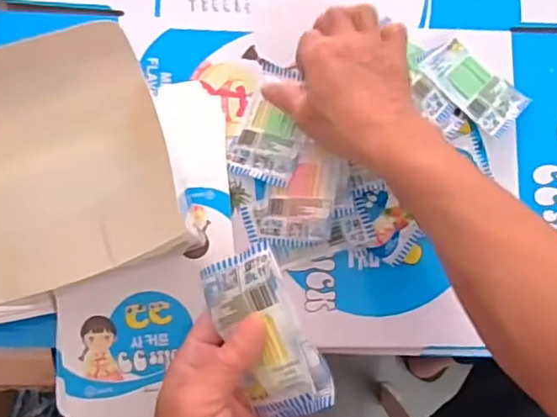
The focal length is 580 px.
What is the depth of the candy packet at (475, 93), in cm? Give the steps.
Edge pixels: (411, 44), (507, 126)
True size ≈ 11.5 cm
Size in the image = √((507 - 411)² + (126 - 44)²) = 126 px
Distance = focal length × true size / size in the image = 580 × 11.5 / 126 = 52.9 cm
